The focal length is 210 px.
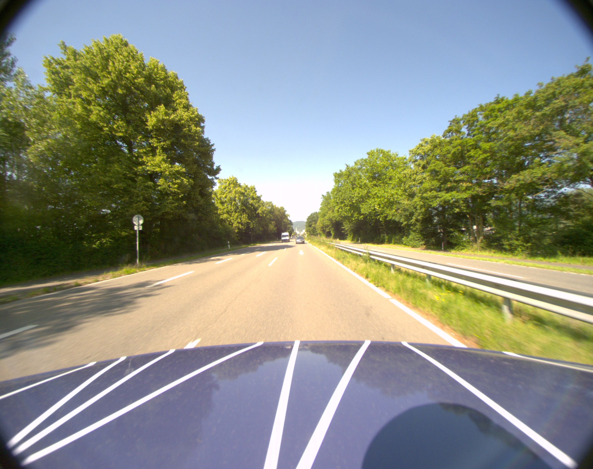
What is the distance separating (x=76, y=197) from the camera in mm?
11584

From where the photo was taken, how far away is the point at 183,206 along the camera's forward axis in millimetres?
17833

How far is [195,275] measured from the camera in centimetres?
990

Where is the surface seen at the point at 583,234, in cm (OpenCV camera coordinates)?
(2320, -19, 1690)

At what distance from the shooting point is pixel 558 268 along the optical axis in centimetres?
1182

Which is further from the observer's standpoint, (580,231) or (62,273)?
(580,231)

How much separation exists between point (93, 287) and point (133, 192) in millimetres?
8167

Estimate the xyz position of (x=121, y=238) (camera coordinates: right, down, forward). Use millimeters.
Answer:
(-15179, 188, 17968)

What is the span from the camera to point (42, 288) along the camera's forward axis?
849 cm

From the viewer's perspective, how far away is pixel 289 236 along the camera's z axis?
173 ft

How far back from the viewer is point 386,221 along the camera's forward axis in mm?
36416

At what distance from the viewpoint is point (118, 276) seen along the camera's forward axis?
1006 cm

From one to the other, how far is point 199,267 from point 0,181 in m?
8.78

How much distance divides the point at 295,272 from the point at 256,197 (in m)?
36.7

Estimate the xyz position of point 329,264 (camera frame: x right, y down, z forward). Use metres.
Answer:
(1.82, 1.59, 12.00)

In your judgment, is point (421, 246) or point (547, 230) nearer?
point (547, 230)

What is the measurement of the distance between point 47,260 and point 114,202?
14.6ft

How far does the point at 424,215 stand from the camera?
995 inches

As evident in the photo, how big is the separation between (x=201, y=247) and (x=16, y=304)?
71.5 ft

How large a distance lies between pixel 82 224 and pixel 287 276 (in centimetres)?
1260

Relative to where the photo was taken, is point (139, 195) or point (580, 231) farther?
point (580, 231)

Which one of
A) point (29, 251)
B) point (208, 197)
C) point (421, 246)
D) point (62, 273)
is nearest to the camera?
point (29, 251)

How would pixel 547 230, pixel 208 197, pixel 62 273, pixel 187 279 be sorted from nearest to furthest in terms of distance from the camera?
pixel 187 279
pixel 62 273
pixel 547 230
pixel 208 197
